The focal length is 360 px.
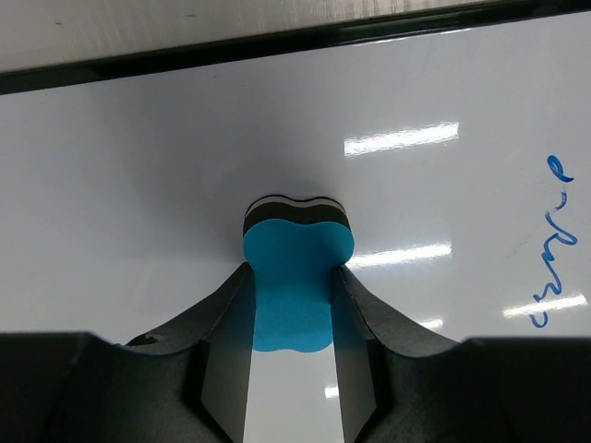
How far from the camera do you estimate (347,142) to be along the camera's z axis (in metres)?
0.13

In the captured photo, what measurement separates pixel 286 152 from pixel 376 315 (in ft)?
0.23

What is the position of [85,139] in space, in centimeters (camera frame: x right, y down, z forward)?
(-7.6, -3.1, 12.9)

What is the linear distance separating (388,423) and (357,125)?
0.313 ft

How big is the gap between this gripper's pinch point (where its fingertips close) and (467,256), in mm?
78

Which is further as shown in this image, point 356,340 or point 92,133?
point 92,133

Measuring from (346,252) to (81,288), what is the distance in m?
0.13

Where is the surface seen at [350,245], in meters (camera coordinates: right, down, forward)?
(0.019, 0.007, 0.131)

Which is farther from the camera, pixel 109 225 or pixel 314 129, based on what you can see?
pixel 109 225

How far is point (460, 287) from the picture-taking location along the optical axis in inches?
6.74

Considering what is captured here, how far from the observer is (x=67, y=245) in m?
0.15

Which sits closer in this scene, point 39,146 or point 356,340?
point 356,340

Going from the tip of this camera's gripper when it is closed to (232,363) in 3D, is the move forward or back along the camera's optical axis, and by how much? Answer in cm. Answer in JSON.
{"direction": "back", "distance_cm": 6.0}

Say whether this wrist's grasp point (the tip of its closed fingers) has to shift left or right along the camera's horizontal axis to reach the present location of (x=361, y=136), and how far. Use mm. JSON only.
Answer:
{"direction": "right", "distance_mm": 24}

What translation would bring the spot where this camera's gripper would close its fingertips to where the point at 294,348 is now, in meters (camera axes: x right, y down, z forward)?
(0.000, 0.034, 0.005)

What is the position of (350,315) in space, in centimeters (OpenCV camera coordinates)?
(1.3, 2.2, 9.1)

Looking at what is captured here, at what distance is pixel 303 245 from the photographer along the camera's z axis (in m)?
0.13

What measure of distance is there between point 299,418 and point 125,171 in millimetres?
197

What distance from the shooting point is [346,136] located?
0.13m

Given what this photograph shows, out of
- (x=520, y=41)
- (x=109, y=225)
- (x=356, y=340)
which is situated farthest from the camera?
(x=109, y=225)

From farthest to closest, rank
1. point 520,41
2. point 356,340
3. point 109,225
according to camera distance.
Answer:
point 109,225, point 520,41, point 356,340

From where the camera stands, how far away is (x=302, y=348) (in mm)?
154

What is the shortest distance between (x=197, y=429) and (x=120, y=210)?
0.10 m

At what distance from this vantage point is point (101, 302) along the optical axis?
0.17m

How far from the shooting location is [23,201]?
5.59 inches

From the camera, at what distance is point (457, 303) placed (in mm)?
177

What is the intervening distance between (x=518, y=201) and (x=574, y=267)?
5.4 centimetres
